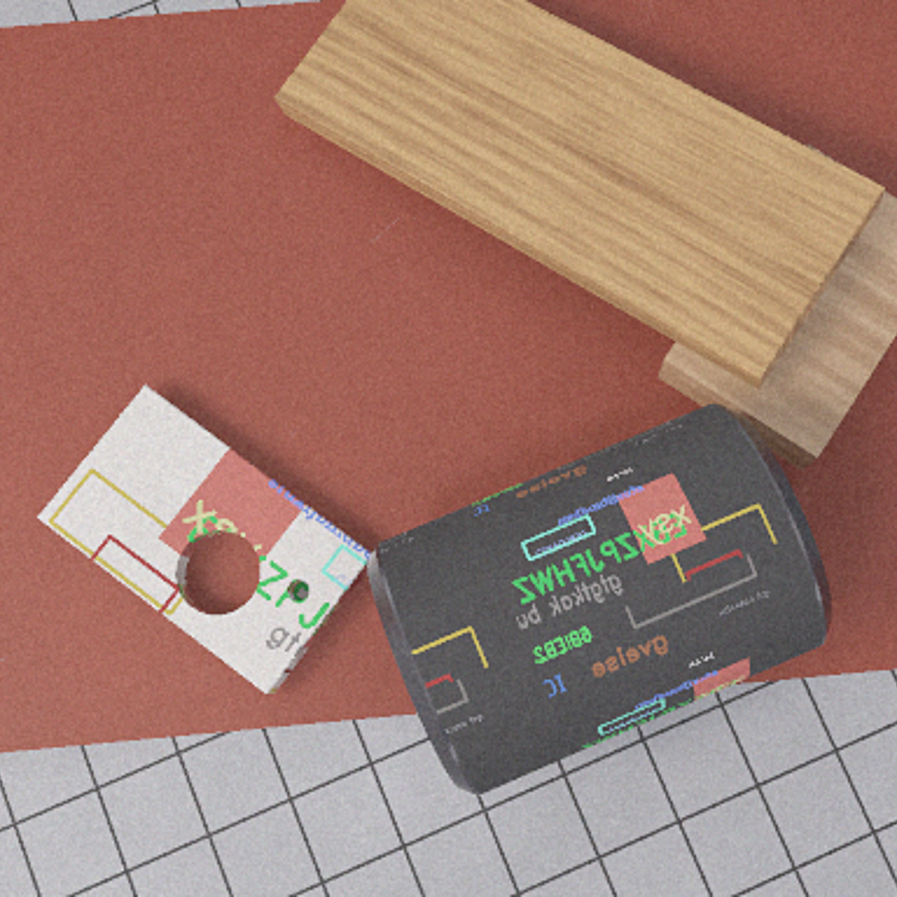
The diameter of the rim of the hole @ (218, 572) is 2.6 centimeters.
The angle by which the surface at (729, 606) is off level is 28°.
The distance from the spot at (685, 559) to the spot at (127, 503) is 17.6 centimeters.
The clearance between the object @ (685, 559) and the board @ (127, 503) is 1.2 centimeters.
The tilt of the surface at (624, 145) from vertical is 81°.
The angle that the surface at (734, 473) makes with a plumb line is 69°.
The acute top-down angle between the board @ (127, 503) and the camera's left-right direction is 37°.
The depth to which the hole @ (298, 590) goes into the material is 0.9 centimeters.
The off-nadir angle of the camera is 11°.
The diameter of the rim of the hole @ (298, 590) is 0.7 centimeters.
